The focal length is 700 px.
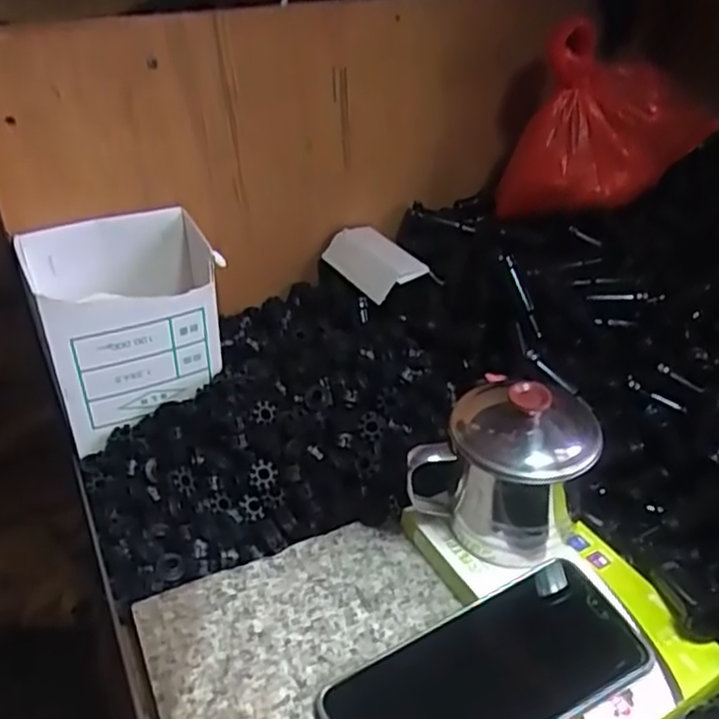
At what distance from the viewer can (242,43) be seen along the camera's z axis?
0.458 metres

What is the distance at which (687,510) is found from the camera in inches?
16.60

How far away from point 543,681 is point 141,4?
1.508 ft

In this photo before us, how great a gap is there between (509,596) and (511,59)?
0.440 metres

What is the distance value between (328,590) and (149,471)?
0.507 ft

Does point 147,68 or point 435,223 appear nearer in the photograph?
point 147,68

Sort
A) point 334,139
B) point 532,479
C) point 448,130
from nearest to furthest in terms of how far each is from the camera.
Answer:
1. point 532,479
2. point 334,139
3. point 448,130

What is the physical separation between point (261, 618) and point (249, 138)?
33.6cm

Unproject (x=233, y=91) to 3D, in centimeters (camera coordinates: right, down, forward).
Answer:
(-8.7, -18.4, 48.4)

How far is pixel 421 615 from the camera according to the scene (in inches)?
16.10

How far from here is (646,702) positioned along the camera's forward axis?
345 mm

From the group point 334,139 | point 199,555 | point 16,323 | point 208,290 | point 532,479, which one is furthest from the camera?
point 16,323

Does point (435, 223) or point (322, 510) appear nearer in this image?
point (322, 510)

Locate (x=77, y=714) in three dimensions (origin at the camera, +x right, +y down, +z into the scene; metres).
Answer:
(-0.439, 0.552, 1.097)

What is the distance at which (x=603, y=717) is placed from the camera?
0.339m

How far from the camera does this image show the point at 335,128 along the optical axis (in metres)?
0.552

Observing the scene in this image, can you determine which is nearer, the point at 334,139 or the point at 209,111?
the point at 209,111

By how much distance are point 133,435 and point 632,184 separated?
1.437 ft

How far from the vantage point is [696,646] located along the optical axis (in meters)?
0.371

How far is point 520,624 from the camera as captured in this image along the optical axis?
0.372 metres

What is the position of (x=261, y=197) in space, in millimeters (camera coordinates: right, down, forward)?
(-80, -132, 575)

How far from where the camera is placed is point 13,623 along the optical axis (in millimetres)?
1224

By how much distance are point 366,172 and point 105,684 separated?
0.929m
